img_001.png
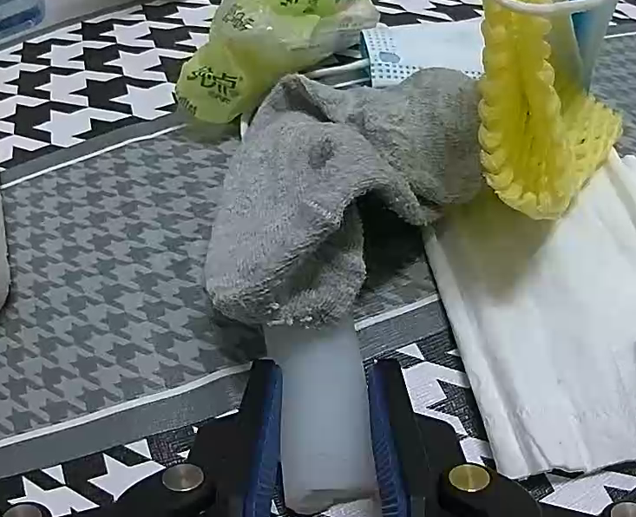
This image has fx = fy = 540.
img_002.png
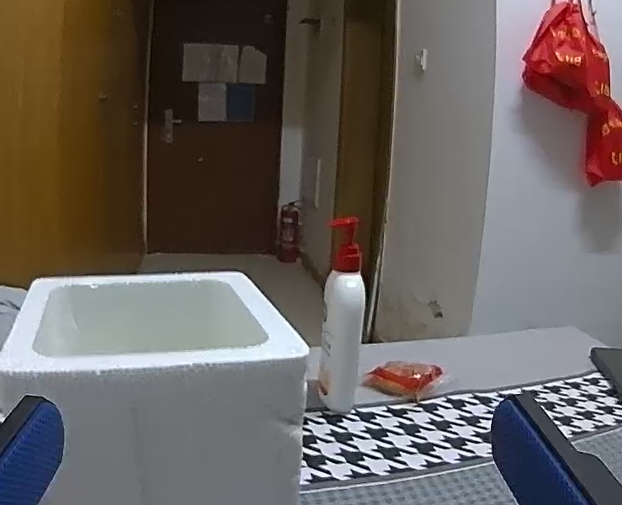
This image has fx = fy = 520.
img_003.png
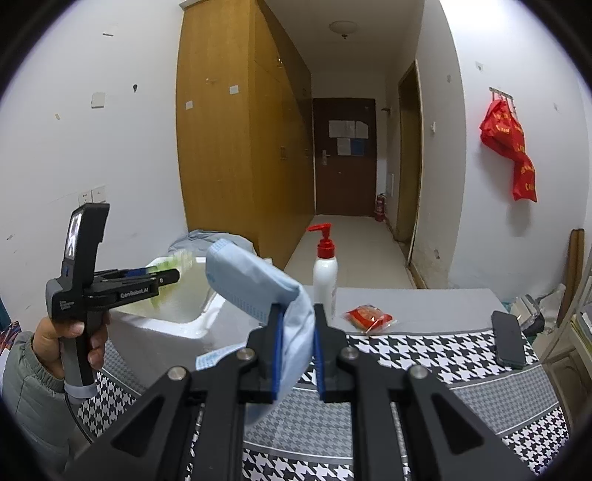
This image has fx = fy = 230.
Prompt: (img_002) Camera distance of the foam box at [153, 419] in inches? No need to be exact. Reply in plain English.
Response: Roughly 10 inches from the viewpoint.

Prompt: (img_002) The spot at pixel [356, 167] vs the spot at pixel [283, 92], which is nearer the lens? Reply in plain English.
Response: The spot at pixel [356, 167].

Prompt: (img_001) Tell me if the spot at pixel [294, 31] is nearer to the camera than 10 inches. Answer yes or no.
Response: Yes.

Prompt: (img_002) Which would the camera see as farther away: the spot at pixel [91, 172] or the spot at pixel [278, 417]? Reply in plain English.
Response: The spot at pixel [91, 172], I'd say.

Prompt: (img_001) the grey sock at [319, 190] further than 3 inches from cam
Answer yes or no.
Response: Yes.

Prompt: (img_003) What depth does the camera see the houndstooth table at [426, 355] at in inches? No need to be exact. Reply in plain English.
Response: Its depth is about 12 inches.

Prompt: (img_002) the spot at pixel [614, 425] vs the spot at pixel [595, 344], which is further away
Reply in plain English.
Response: That's the spot at pixel [595, 344].

